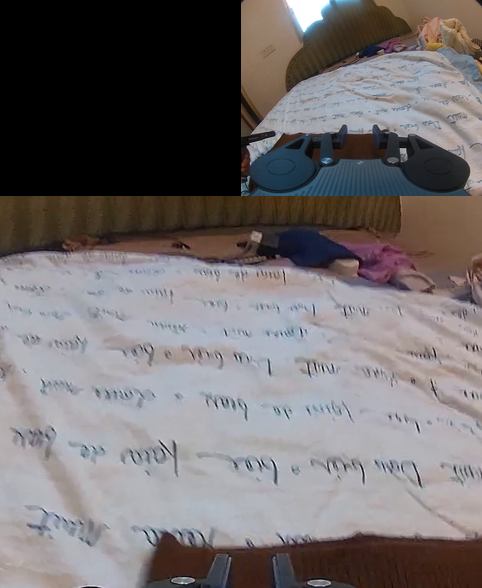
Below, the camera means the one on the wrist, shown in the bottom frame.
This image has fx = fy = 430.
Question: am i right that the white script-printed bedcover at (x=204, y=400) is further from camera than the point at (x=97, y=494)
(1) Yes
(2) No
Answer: 1

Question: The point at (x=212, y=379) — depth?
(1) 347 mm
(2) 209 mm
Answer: 1

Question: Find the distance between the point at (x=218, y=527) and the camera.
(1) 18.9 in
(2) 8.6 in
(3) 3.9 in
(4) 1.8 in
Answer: 2

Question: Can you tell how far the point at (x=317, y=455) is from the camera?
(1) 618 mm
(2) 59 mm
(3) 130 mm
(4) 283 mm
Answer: 4

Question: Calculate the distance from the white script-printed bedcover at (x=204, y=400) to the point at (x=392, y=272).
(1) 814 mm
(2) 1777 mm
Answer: 1

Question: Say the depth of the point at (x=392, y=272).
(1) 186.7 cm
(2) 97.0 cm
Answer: 2

